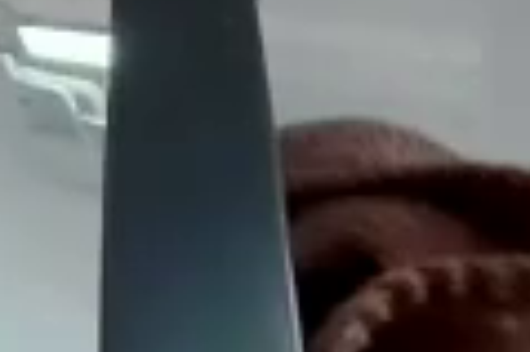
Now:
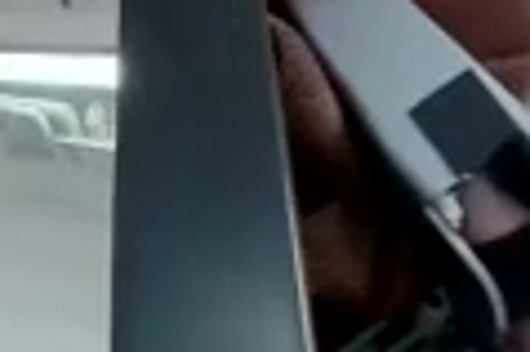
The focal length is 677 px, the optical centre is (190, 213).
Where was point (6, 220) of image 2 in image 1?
[23, 194]
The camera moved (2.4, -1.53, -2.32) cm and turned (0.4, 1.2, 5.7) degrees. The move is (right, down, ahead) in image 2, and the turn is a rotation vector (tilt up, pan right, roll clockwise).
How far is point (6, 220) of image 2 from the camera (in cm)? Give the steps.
In image 1: (23, 194)
Lens distortion: small
With the camera's turn undone = (23, 194) rotated by (-0.4, -1.2, -5.7) degrees = (7, 216)
Parallax in y = 216 - 220 = -4 px, too small to triangulate
Estimated depth ≈ 495.2 cm
